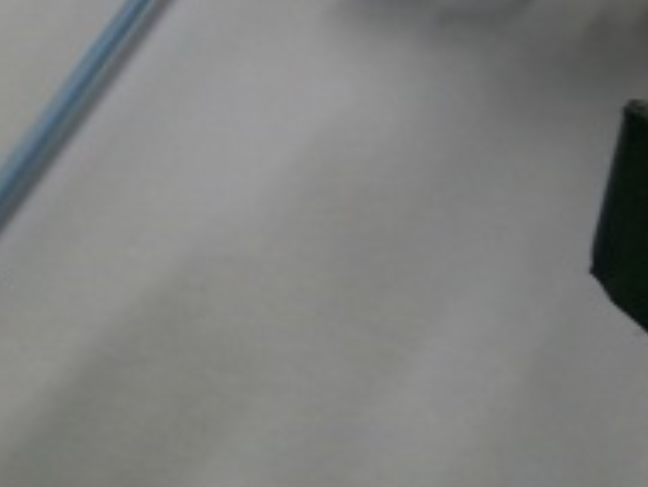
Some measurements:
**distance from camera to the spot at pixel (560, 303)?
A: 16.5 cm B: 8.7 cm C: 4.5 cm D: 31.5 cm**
A: 16.5 cm

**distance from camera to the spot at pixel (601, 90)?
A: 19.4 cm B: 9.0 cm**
A: 19.4 cm

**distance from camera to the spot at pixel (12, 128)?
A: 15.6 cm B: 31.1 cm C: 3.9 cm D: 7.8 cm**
A: 15.6 cm

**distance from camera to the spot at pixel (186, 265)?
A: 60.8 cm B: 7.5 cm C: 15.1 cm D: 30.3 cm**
C: 15.1 cm

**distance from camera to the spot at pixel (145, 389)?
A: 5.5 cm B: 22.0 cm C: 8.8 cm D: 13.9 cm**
D: 13.9 cm

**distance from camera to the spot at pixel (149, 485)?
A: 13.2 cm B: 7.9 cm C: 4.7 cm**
A: 13.2 cm

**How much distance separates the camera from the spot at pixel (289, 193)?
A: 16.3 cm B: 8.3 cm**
A: 16.3 cm

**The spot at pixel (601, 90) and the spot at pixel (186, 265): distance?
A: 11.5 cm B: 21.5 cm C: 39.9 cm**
A: 11.5 cm

